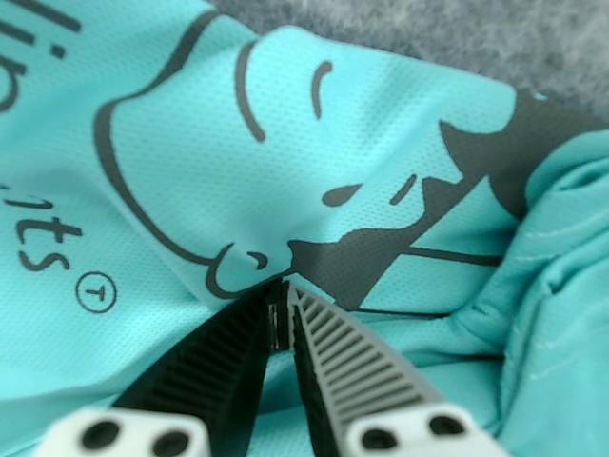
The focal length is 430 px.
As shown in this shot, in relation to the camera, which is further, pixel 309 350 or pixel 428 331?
pixel 428 331

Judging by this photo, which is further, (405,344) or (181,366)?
(405,344)

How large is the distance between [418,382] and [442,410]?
0.40 inches

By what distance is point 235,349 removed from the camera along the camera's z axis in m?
0.099

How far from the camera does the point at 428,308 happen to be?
0.140 meters

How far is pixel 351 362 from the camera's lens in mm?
92

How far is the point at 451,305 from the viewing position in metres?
0.141

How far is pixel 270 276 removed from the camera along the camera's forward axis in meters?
0.131

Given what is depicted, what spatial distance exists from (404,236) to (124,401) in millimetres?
86

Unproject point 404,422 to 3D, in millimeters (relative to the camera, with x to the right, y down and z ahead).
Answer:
(18, 33, 73)

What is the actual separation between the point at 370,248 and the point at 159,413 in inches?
2.93

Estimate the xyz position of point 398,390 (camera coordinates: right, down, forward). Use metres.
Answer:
(0.019, 0.032, 0.084)

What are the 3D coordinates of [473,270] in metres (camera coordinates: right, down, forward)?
(0.056, 0.015, 0.138)

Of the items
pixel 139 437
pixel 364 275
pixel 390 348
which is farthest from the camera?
pixel 364 275

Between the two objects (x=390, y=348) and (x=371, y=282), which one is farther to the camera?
(x=371, y=282)

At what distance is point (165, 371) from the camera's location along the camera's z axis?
90 mm

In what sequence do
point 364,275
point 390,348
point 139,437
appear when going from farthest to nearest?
point 364,275 → point 390,348 → point 139,437

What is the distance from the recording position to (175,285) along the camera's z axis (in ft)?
0.431

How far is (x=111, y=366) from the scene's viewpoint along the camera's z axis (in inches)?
5.32

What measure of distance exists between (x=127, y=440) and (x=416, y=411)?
0.048 meters

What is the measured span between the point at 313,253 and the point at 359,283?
0.019 metres

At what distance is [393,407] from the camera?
0.080 m

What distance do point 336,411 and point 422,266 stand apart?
0.068 meters
